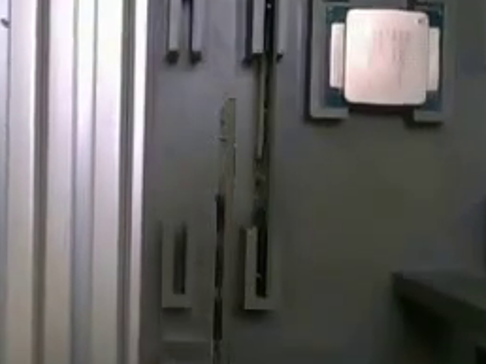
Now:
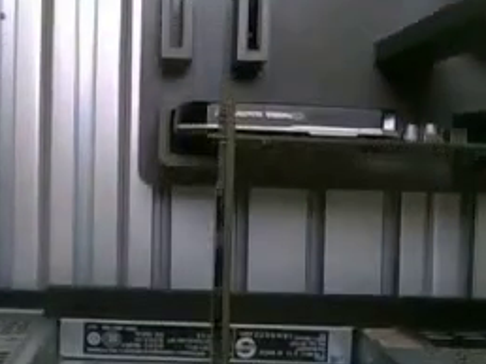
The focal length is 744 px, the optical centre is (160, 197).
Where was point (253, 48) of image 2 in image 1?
[261, 295]
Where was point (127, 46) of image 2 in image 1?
[125, 273]
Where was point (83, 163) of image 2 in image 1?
out of view
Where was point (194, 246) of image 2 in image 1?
out of view
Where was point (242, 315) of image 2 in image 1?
out of view
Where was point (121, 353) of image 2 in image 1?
out of view
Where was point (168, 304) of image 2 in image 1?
out of view
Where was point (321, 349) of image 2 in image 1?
out of view
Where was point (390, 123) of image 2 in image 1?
out of view
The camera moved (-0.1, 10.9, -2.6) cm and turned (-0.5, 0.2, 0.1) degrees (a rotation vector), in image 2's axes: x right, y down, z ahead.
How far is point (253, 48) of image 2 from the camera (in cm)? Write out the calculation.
Match in image 1: (261, 295)
Lens distortion: small
Corrected for the turn = (261, 295) rotated by (0.5, -0.2, -0.1) degrees = (258, 288)
Shift in y = 288 − 48 = 240 px
Pixels from centre = 288 − 197 = 91 px
Depth = (focal length × move down − pixels from centre × move ahead) / shift = (744 × 10.9 − 91 × (-2.6)) / 240 = (8109.6 − (-236.6)) / 240 = 8346.2 / 240 = 34.8 cm
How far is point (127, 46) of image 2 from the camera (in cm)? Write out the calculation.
Match in image 1: (125, 273)
Lens distortion: small
Corrected for the turn = (125, 273) rotated by (0.5, -0.2, -0.1) degrees = (123, 267)
Shift in y = 267 − 46 = 221 px
Pixels from centre = 267 − 197 = 70 px
Depth = (focal length × move down − pixels from centre × move ahead) / shift = (744 × 10.9 − 70 × (-2.6)) / 221 = (8109.6 − (-182)) / 221 = 8291.6 / 221 = 37.5 cm
